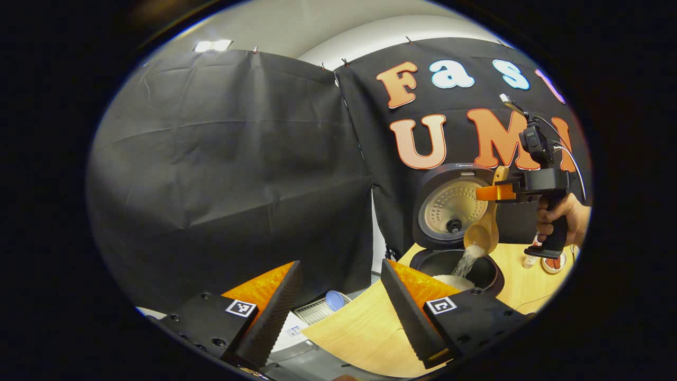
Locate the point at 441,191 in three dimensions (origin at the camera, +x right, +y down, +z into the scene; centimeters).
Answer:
(23.1, 0.0, 33.2)

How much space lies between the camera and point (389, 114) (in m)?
0.914

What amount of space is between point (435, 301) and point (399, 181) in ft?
3.376

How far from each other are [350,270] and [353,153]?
984 mm

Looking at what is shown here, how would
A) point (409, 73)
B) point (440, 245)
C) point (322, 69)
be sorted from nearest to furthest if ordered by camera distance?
point (440, 245) → point (409, 73) → point (322, 69)

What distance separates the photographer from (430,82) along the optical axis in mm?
636

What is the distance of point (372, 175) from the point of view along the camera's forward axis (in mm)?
1132

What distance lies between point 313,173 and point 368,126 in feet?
1.874

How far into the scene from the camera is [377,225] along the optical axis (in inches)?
48.28

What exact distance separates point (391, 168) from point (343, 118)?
0.511m

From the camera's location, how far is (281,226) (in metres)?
0.647

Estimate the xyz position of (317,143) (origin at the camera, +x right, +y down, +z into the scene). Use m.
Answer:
(-0.116, -0.288, 0.850)

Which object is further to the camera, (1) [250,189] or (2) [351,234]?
(2) [351,234]

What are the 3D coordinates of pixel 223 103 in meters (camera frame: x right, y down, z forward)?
(-0.470, -0.403, 0.476)

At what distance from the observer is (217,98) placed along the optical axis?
44.9 centimetres

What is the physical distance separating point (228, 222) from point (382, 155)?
957mm

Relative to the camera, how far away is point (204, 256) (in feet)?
1.350

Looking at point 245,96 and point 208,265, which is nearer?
point 208,265

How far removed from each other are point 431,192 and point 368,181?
2.599 feet

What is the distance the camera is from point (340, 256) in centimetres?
101.5

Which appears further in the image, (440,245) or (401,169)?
(401,169)

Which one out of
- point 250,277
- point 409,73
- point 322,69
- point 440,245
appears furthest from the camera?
point 322,69

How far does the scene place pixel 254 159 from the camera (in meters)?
0.586
